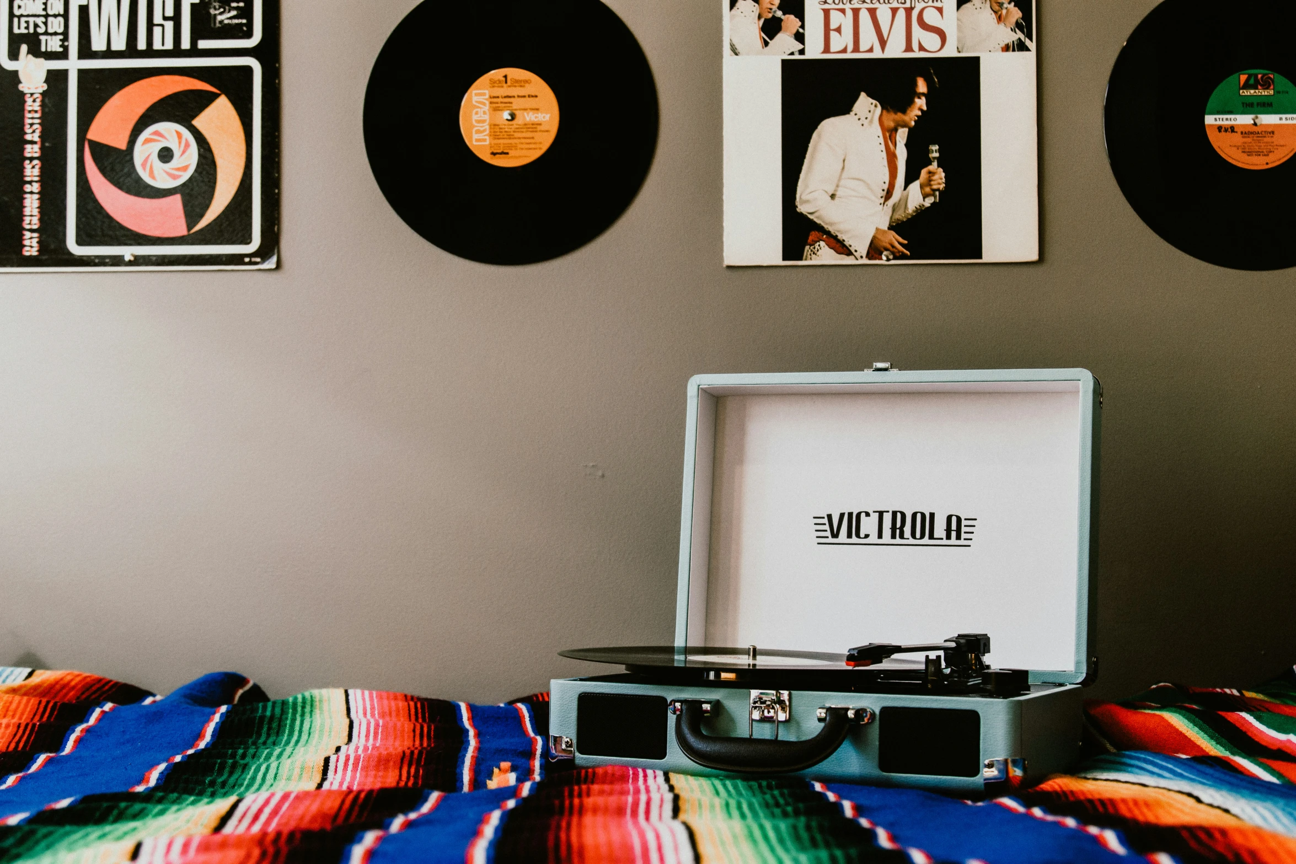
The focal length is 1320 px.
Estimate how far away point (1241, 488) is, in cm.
128.6
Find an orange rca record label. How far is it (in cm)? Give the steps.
Position in the image: (509, 117)
Endpoints: (464, 136), (556, 97)
Span in pixels = √((556 − 464)² + (136 − 97)²) = 100 px
Real span ≈ 10.1 cm
Distance from the camera = focal length × real span ÷ span in pixels = 1320 × 10.1 ÷ 100 = 133.3 cm
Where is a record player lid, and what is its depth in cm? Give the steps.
Position in the image: (893, 513)
Endpoints: (683, 509), (1091, 513)
Span in pixels = √((1091 − 683)² + (513 − 509)²) = 408 px
Real span ≈ 36.2 cm
Distance from the camera = focal length × real span ÷ span in pixels = 1320 × 36.2 ÷ 408 = 117.1 cm
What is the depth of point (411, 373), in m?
1.358
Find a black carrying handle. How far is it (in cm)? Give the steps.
Position in the image: (757, 746)
Endpoints: (675, 740), (839, 746)
Span in pixels = √((839 − 675)² + (746 − 740)²) = 164 px
Real span ≈ 11.6 cm
Distance from the camera = focal length × real span ÷ span in pixels = 1320 × 11.6 ÷ 164 = 93.4 cm
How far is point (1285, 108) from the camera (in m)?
1.294
